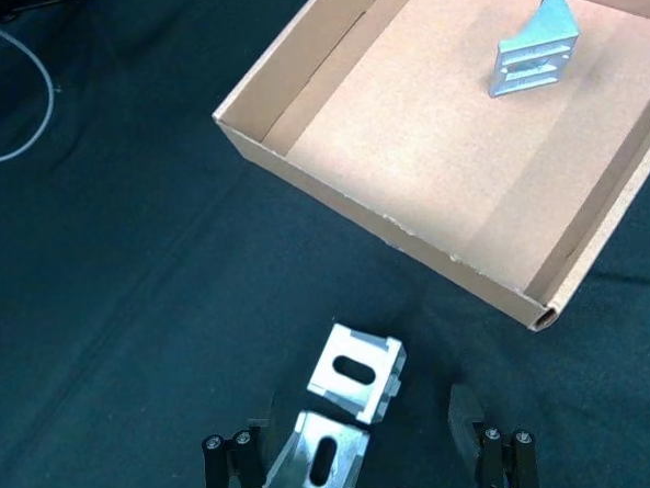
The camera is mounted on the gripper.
Can you measure the cardboard box seen at (x=311, y=174) to the point at (x=292, y=80)? Answer: About 9.0 cm
Length of the straight line joining the silver angle iron seen at (x=316, y=460) and the black table seen at (x=113, y=315)? Answer: About 14.6 cm
Is the silver angle iron seen at (x=316, y=460) set back farther from the camera than the black table seen at (x=113, y=315)? Answer yes or no. Answer: No
Checking: how far is the cardboard box seen at (x=311, y=174) from my camera right now? Answer: About 21.6 cm
What's the distance from my viewpoint to the point at (x=522, y=371)? Answer: About 19.7 cm
